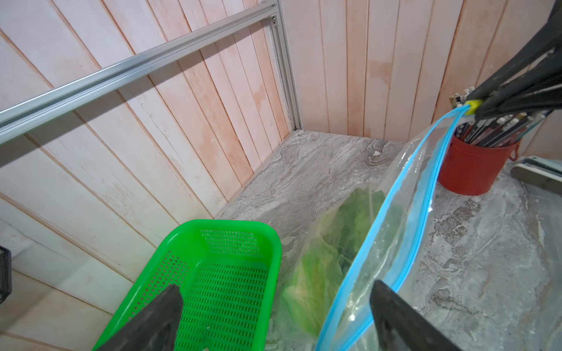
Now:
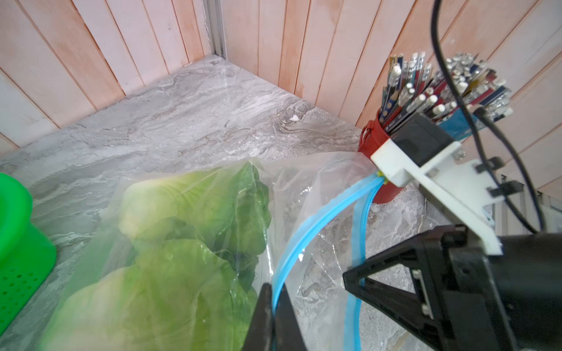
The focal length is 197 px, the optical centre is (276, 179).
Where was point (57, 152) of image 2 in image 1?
[239, 214]
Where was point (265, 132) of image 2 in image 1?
[359, 169]
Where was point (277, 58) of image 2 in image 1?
[344, 117]
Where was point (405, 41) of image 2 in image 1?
[450, 77]
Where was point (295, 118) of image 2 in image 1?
[377, 153]
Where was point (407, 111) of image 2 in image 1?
[478, 126]
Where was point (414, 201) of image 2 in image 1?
[512, 186]
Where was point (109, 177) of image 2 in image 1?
[275, 221]
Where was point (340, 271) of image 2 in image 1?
[467, 247]
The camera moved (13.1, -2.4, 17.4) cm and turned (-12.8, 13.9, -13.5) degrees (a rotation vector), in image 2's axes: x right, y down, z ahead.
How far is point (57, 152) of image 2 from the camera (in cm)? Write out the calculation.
In image 1: (239, 214)
Lens distortion: small
Corrected for the turn = (239, 214) rotated by (12.8, -13.9, 13.5) degrees = (184, 155)
Parallax in x = 184 - 57 = 127 px
Pixels from centre = 184 - 276 = -92 px
Depth = (focal length · move right - pixels from centre · move ahead) / parallax = (197 · 13.1 - (-92) · 17.4) / 127 = (2580.7 - (-1600.8)) / 127 = 4181.5 / 127 = 32.9 cm
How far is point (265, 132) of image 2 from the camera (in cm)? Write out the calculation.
In image 1: (359, 169)
Lens distortion: small
Corrected for the turn = (359, 169) rotated by (12.8, -13.9, 13.5) degrees = (314, 140)
Parallax in x = 314 - 265 = 49 px
Pixels from centre = 314 - 276 = 38 px
Depth = (focal length · move right - pixels from centre · move ahead) / parallax = (197 · 13.1 - 38 · 17.4) / 49 = (2580.7 - 661.2) / 49 = 1919.5 / 49 = 39.2 cm
